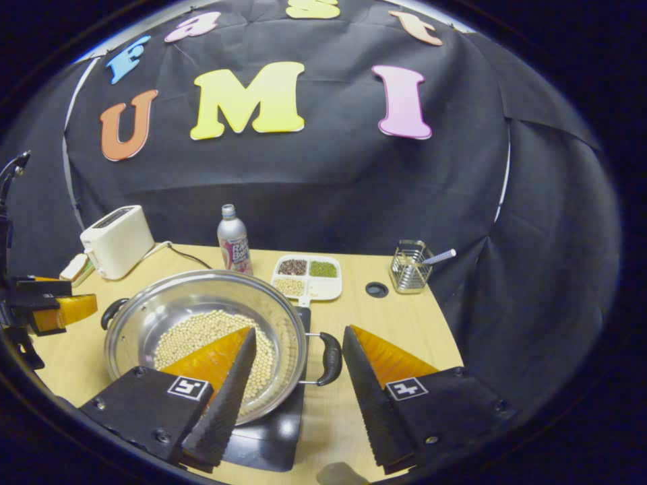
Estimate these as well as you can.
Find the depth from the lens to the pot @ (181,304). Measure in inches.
11.1 in
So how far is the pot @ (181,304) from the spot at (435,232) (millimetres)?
738 mm
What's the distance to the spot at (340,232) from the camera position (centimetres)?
67.9 cm
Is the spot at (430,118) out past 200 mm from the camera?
yep
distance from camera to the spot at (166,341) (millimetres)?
232 mm
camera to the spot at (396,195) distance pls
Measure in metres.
0.616 m
